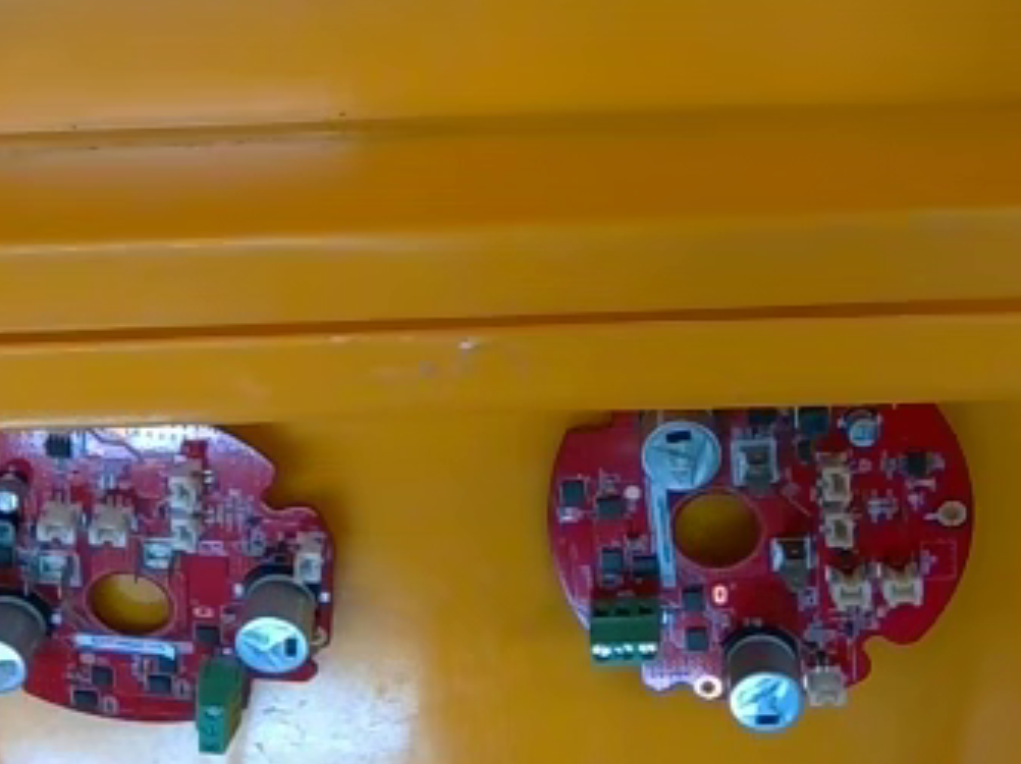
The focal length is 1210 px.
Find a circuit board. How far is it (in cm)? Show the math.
Position in the image: (664, 548)
Edges: (555, 561), (967, 552)
Apparent size = sqrt((967 - 555)^2 + (561 - 552)^2) = 412 px
Actual size ≈ 9.0 cm
Distance from the camera = focal length * actual size / apparent size = 1210 * 9.0 / 412 = 26.4 cm
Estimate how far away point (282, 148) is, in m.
0.235
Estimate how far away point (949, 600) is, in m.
0.263
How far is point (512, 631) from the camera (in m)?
0.285
